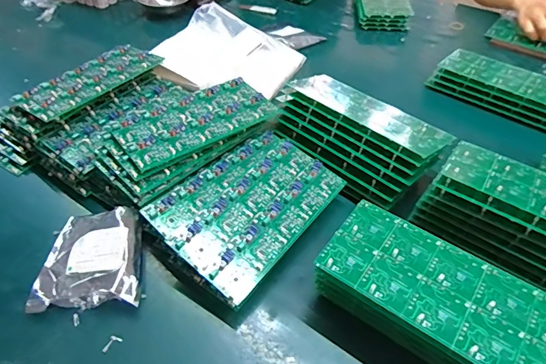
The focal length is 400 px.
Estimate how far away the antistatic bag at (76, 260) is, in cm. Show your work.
Endpoints: (27, 298), (140, 298)
Actual size ≈ 13.2 cm
Apparent size = 140 − 27 = 113 px
Depth = focal length × actual size ÷ apparent size = 400 × 13.2 ÷ 113 = 46.7 cm
